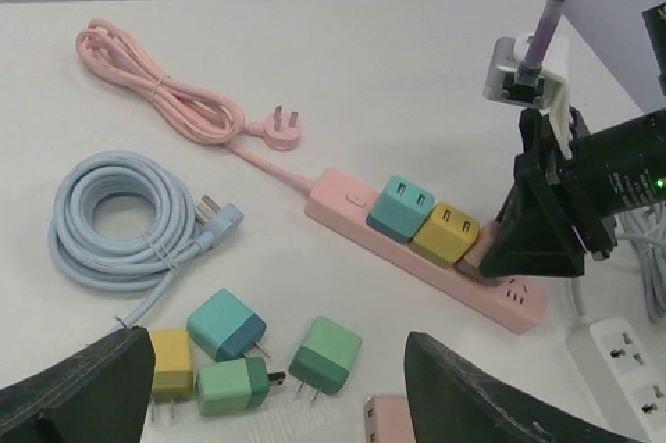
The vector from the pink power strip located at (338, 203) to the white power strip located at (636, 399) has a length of 11.6 in.
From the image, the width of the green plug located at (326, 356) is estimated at 1.6 in.
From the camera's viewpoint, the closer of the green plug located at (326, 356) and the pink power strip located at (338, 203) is the green plug.
